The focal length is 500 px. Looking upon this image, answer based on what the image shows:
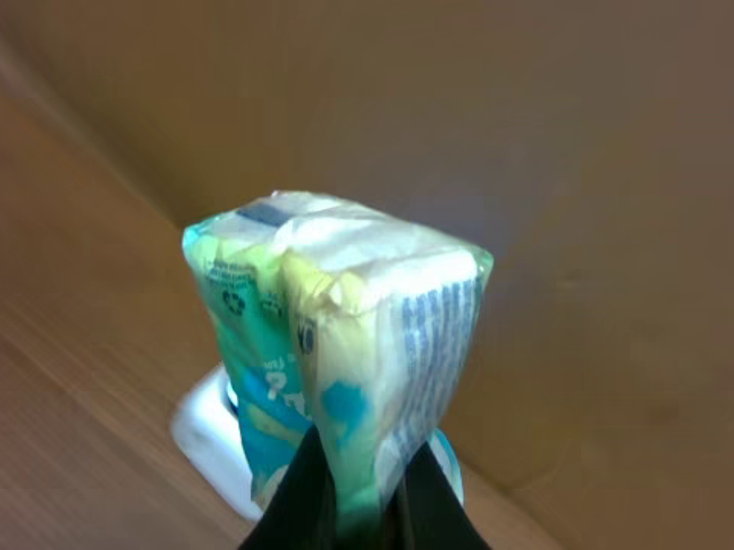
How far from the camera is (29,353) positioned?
0.370 metres

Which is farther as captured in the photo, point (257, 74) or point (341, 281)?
point (257, 74)

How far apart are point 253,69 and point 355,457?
0.320 m

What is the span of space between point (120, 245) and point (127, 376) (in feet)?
0.413

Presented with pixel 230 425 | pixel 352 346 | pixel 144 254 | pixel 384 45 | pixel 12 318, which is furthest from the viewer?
pixel 144 254

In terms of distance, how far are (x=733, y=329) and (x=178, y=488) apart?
355mm

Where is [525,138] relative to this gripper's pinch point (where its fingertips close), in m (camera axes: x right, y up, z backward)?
(0.078, 0.104, -0.156)

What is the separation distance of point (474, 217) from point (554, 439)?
0.181m

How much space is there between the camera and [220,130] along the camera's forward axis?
0.388 metres

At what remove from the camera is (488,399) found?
374 mm

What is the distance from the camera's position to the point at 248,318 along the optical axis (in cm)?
8.7

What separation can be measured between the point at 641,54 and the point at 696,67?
2.2 cm

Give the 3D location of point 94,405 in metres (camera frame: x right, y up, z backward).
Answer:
(-0.198, -0.095, -0.363)

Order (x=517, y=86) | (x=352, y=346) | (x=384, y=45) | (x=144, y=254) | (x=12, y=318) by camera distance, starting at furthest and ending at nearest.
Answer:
(x=144, y=254)
(x=12, y=318)
(x=384, y=45)
(x=517, y=86)
(x=352, y=346)

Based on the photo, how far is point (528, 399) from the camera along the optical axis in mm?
350

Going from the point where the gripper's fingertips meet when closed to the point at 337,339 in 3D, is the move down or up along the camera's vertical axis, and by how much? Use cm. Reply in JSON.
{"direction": "up", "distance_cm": 2.6}

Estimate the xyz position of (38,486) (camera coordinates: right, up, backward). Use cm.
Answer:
(-21.3, -13.8, -32.6)

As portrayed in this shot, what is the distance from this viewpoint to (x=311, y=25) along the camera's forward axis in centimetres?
28.9

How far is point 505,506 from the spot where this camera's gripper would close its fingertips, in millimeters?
377

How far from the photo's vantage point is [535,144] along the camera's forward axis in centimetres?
24.9

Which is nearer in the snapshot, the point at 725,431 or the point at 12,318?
the point at 725,431

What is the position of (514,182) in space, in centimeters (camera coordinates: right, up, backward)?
(8.0, 5.0, -26.7)

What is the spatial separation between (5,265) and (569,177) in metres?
0.423

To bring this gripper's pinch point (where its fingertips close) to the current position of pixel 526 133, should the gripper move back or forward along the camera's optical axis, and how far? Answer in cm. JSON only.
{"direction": "forward", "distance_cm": 15.4}

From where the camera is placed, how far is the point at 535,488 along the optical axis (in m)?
0.398

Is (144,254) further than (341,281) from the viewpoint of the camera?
Yes

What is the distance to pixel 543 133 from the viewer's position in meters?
0.244
